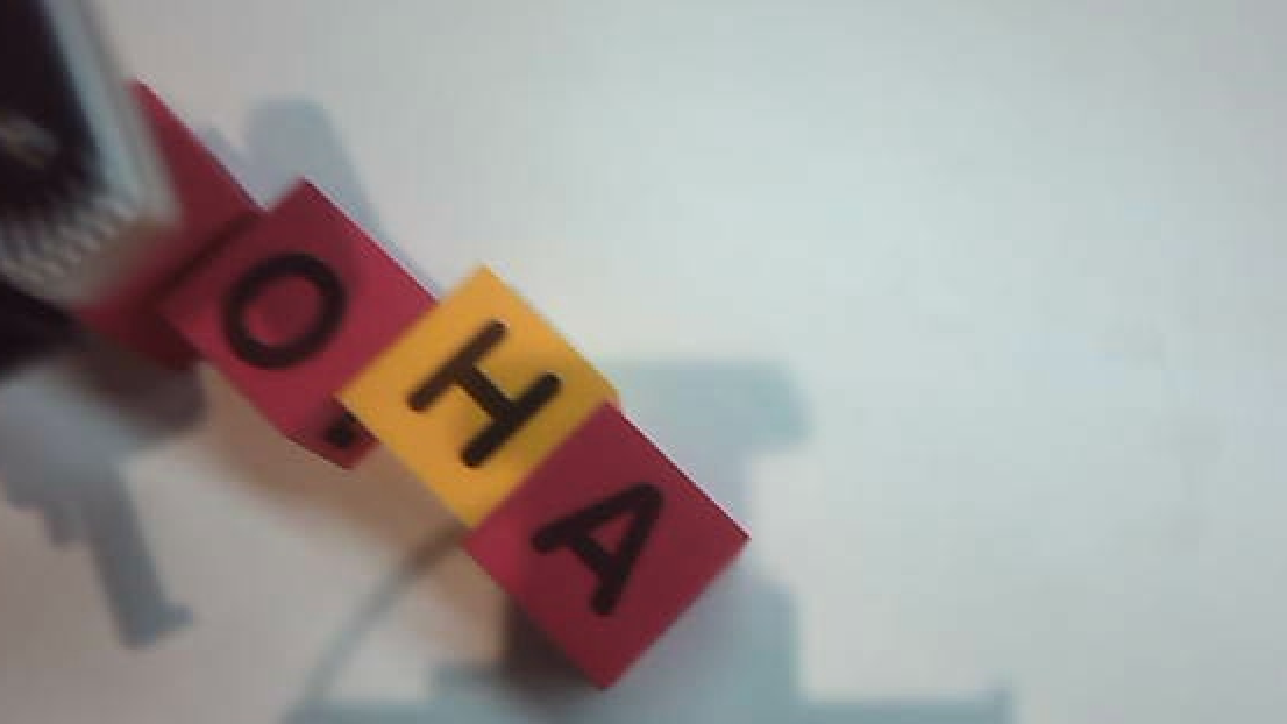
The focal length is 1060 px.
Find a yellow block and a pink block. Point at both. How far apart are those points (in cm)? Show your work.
Yellow block: at (431, 420), depth ≈ 26.4 cm
Pink block: at (608, 541), depth ≈ 25.7 cm
Offset across the image ≈ 5.3 cm
Depth offset = 26.4 - 25.7 = 0.7 cm
Distance = sqrt(offset across the image^2 + depth offset^2) = sqrt(5.3^2 + 0.7^2) = 5.3 cm
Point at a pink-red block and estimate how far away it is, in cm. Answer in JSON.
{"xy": [215, 203], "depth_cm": 27.7}
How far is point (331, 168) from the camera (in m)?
0.335
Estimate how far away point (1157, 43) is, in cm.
34.7
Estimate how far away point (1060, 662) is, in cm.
30.0
